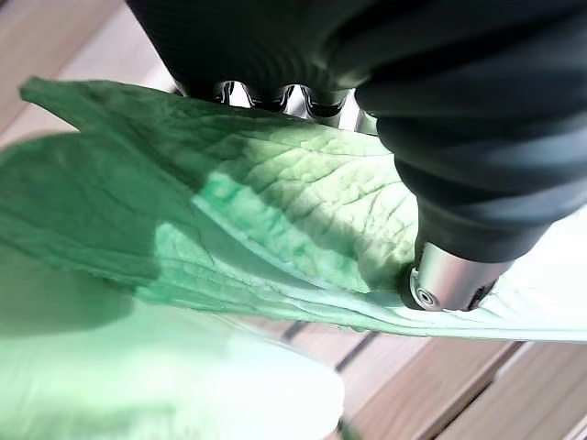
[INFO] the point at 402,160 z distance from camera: 7 centimeters.
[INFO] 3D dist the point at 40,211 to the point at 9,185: 2 centimeters.
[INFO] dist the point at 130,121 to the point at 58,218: 5 centimeters.
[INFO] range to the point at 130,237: 11 centimeters.
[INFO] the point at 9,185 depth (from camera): 11 centimeters.
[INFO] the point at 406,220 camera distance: 11 centimeters.
